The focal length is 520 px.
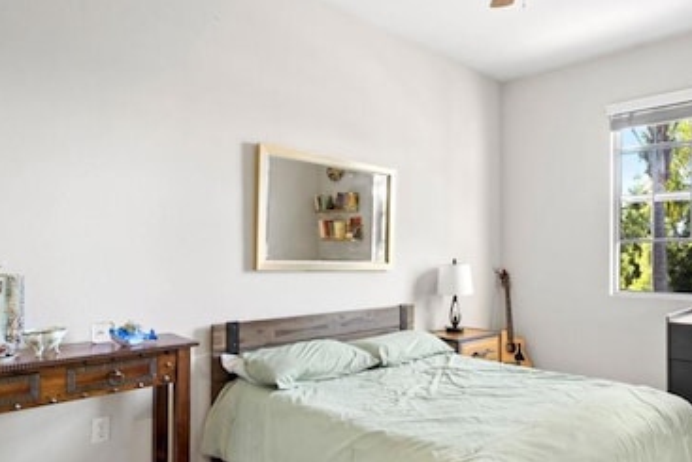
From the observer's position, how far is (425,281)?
416cm

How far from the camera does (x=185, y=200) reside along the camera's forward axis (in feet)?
9.97

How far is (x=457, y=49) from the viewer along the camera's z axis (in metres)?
4.24

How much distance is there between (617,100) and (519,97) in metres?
0.97

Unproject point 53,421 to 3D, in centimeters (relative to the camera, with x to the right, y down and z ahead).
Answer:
(-129, 87, 263)

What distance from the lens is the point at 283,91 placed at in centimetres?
343

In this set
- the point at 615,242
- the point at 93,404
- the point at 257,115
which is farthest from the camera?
the point at 615,242

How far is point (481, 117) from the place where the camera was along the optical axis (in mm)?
4725

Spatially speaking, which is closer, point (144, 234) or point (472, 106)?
point (144, 234)

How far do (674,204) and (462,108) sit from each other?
193 centimetres

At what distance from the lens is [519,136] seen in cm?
473

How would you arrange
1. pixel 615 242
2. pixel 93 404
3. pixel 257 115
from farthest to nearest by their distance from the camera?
1. pixel 615 242
2. pixel 257 115
3. pixel 93 404

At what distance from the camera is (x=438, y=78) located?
4343 mm

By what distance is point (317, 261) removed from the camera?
3503 millimetres

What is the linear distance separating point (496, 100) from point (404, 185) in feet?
5.11

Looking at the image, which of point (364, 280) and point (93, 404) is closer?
point (93, 404)

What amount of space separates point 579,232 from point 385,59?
212cm

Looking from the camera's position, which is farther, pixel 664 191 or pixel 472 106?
pixel 472 106

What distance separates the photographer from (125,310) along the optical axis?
2804mm

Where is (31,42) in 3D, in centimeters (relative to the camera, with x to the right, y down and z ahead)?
(-134, -82, 267)

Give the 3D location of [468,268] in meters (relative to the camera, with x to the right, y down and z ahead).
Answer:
(1.00, 0.30, 4.08)

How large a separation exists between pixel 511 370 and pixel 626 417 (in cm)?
93

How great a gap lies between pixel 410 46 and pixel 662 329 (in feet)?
9.65
